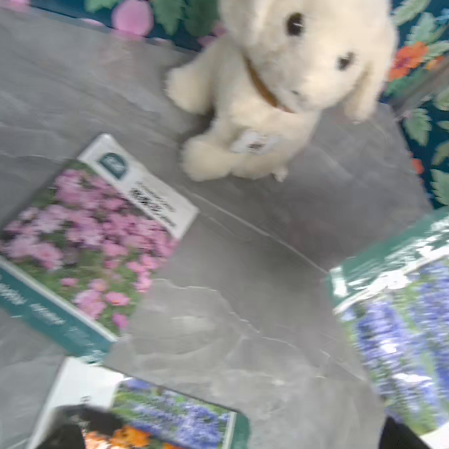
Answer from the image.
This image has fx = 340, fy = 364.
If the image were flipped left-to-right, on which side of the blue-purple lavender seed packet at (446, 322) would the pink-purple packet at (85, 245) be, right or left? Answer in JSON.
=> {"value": "right"}
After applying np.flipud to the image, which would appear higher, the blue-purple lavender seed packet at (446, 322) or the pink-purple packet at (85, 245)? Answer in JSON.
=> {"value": "the blue-purple lavender seed packet"}
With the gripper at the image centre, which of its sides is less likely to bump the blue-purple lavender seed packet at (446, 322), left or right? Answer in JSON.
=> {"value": "left"}
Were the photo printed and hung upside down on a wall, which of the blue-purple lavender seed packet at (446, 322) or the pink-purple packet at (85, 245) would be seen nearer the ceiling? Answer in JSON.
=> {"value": "the blue-purple lavender seed packet"}
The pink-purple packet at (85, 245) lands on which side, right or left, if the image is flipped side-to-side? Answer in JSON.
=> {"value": "right"}
